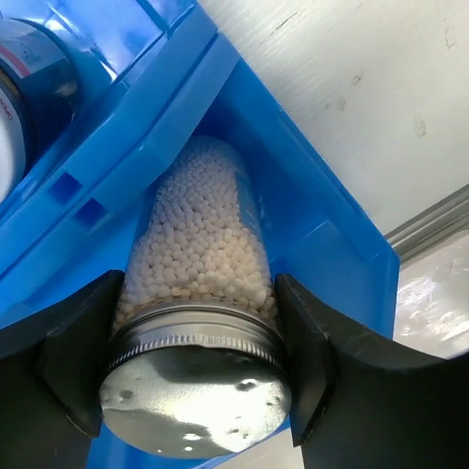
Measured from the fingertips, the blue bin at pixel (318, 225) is 13cm away.
